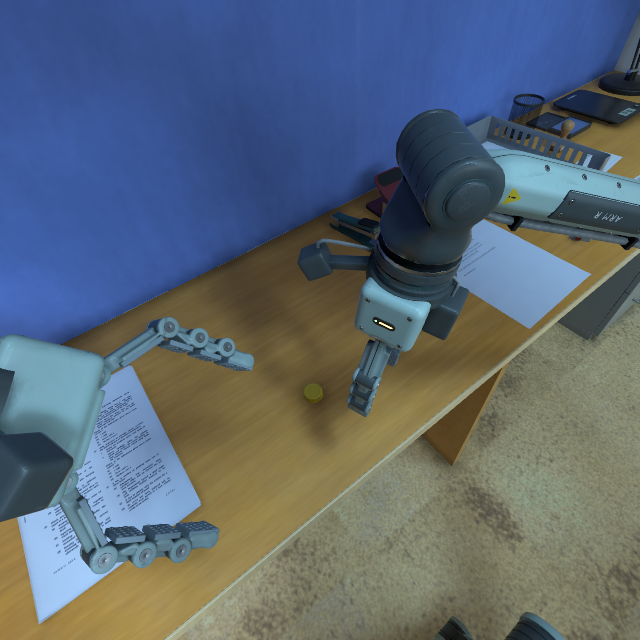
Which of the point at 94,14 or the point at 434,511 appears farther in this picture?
the point at 434,511

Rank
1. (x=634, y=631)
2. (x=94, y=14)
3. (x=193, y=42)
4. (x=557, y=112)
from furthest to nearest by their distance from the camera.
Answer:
(x=557, y=112) > (x=634, y=631) > (x=193, y=42) > (x=94, y=14)

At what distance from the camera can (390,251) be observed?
0.883 ft

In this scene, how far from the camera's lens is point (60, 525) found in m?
0.525

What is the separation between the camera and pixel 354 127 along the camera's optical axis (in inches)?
33.99

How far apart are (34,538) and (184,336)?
1.540ft

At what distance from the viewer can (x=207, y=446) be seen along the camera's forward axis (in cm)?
58.6

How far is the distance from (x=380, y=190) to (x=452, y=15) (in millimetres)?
402

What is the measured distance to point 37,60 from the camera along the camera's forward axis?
1.622 feet

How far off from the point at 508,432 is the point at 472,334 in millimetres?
830

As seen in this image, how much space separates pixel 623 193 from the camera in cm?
25.8

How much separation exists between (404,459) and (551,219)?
1.171 meters

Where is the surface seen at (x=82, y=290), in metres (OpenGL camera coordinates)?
(-0.439, 0.055, -0.708)

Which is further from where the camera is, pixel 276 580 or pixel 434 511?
pixel 434 511

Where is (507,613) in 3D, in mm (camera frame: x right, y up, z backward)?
(496, -776, -1012)

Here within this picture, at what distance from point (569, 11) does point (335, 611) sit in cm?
178.7

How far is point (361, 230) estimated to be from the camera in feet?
2.835

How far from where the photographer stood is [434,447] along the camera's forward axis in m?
1.305

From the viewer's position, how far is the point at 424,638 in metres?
0.992

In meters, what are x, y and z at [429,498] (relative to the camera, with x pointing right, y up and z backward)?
(0.346, -0.564, -1.209)

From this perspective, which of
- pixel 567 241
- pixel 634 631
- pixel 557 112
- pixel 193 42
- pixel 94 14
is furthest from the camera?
pixel 557 112

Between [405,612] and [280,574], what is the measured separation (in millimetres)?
356
